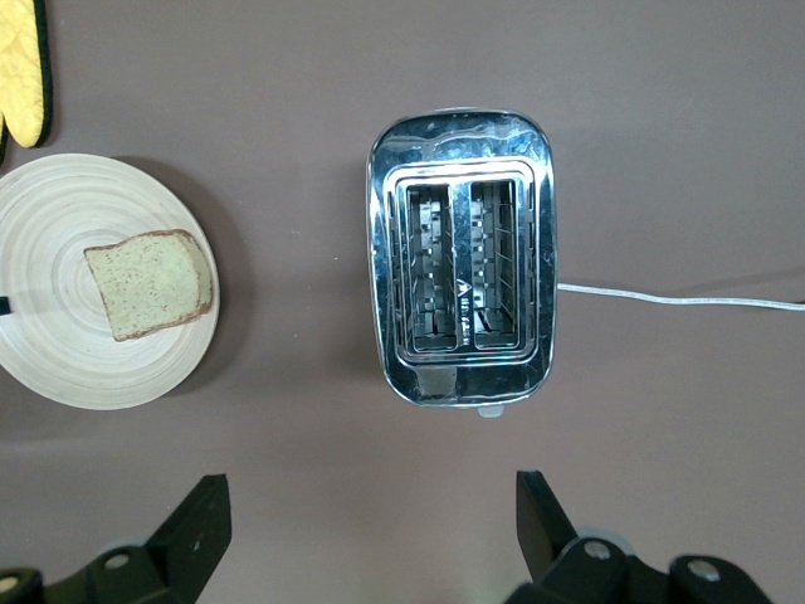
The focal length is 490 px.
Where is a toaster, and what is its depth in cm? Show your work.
Pixel: (462, 276)
Opposite edges: (458, 109), (464, 406)
Span in the image = sqrt((464 - 458)^2 + (406 - 109)^2) = 297 px
Physical span: about 24.6 cm
Distance = focal length * physical span / span in the image = 490 * 24.6 / 297 = 40.6 cm
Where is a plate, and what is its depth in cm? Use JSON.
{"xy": [74, 352], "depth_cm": 60.6}
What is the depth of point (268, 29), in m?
0.543
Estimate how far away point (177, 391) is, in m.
0.634
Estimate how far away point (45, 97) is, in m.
0.559
